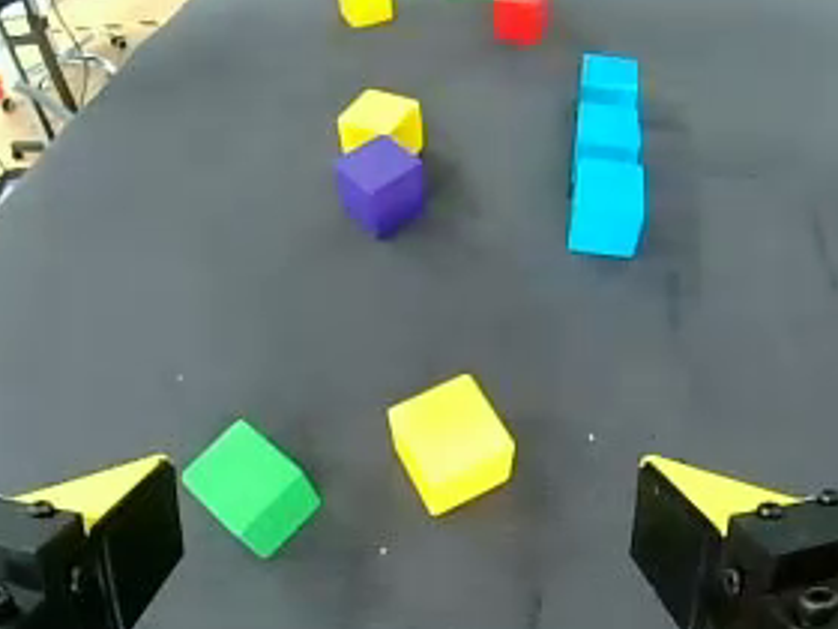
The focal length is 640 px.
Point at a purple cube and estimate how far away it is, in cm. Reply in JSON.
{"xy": [381, 178], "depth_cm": 27.3}
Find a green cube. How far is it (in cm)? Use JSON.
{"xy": [246, 483], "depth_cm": 18.0}
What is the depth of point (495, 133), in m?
0.34
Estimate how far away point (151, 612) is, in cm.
17.7
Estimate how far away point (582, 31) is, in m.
0.41
